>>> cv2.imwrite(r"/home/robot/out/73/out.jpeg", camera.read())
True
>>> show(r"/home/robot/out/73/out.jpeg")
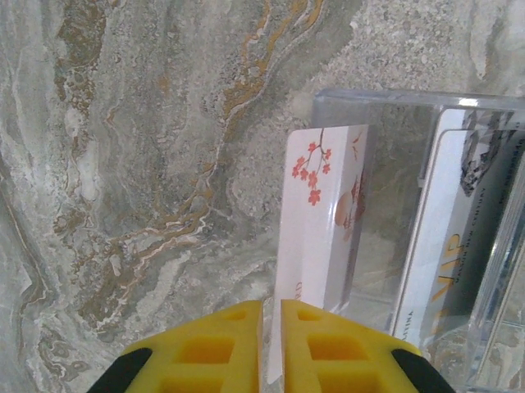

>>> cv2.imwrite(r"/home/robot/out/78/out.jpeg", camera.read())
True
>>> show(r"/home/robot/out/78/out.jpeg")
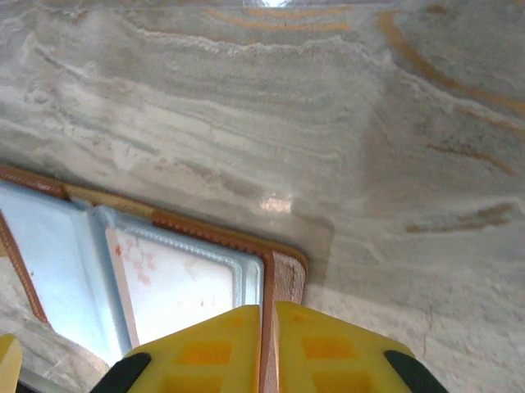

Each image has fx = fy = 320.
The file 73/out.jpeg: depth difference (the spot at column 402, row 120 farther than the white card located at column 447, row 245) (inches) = 1.3
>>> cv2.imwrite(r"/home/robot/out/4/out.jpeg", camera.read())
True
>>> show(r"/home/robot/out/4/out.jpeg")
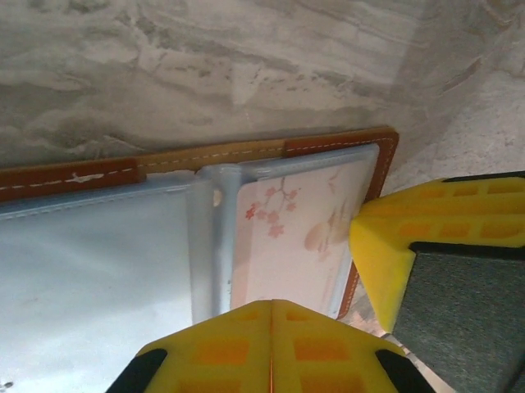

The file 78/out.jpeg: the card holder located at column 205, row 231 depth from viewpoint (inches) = 4.2
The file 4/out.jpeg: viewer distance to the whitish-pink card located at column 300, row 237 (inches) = 4.6
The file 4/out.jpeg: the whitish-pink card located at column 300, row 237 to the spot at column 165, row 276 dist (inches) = 1.9
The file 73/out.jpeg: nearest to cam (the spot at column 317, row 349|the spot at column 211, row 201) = spot at column 317, row 349
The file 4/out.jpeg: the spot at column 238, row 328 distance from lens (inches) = 2.9
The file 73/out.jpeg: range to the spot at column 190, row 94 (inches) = 6.5
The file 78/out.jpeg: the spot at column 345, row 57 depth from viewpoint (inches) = 2.8
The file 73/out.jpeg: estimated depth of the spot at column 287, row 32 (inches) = 5.7
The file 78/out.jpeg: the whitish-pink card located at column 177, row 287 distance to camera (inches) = 4.7
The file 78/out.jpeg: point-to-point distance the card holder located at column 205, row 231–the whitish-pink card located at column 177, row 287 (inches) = 1.1
